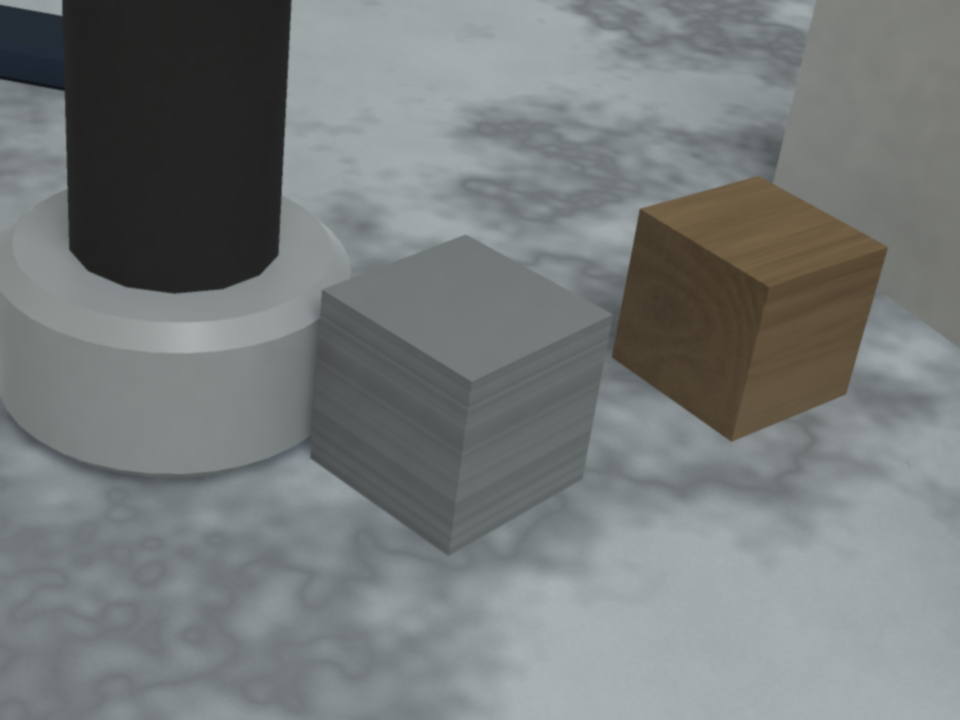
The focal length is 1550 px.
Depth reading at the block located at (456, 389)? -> around 27.1 cm
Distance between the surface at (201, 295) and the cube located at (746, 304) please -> around 11.0 cm
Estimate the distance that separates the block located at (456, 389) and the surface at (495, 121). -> around 20.6 cm
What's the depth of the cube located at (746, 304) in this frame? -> around 31.7 cm
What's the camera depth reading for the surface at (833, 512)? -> around 31.4 cm
